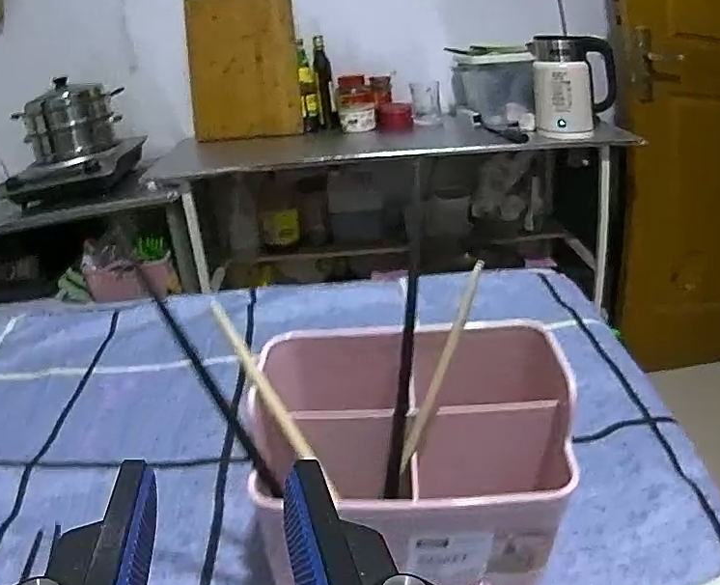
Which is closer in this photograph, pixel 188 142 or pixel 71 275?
pixel 71 275

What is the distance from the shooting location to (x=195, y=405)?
488mm

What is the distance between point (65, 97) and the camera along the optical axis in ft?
4.258

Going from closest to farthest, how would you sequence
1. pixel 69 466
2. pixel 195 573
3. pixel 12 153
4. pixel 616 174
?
pixel 195 573 → pixel 69 466 → pixel 616 174 → pixel 12 153

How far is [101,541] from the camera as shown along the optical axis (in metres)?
0.084

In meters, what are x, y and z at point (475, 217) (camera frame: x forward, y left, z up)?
(1.659, -0.331, 0.210)

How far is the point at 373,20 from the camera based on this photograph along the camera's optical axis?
5.164 ft

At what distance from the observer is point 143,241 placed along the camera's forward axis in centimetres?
136.2

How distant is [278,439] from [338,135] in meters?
1.352

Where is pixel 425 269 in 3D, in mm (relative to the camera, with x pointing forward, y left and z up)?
(1547, -171, 59)

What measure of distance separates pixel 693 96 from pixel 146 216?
145.3cm

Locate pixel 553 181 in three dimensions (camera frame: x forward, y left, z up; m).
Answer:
(1.708, -0.592, 0.329)

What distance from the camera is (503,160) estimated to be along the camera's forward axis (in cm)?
156.5

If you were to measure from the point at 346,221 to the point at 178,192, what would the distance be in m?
0.531

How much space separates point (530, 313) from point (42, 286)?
129.4 cm

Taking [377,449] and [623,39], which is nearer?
[377,449]

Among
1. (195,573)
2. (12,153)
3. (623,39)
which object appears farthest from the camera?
(12,153)

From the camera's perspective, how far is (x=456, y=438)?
0.907 feet

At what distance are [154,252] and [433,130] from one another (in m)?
0.760

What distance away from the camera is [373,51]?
1.609 metres

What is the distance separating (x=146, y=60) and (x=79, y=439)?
1.434m

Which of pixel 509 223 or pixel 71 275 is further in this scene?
pixel 509 223

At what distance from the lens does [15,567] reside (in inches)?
12.56
